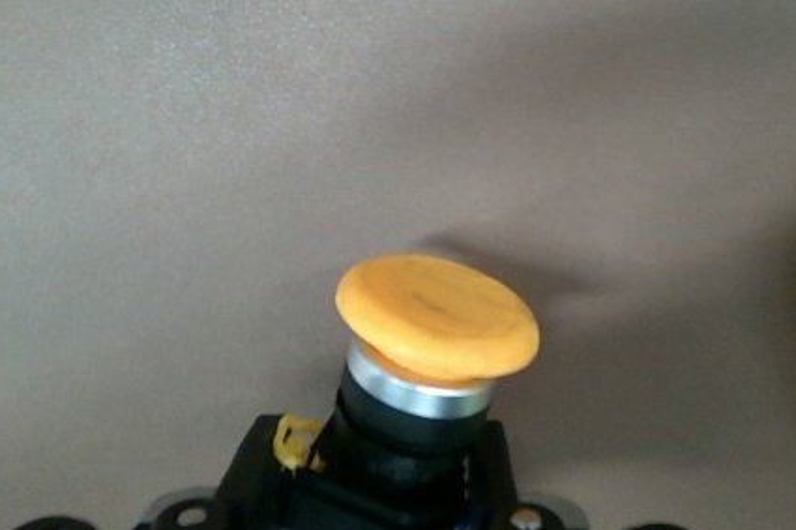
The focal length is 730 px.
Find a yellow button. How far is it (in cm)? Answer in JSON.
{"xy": [433, 315], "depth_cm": 12.8}
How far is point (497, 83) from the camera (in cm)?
15.6
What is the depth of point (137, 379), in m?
0.190
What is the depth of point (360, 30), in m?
0.158
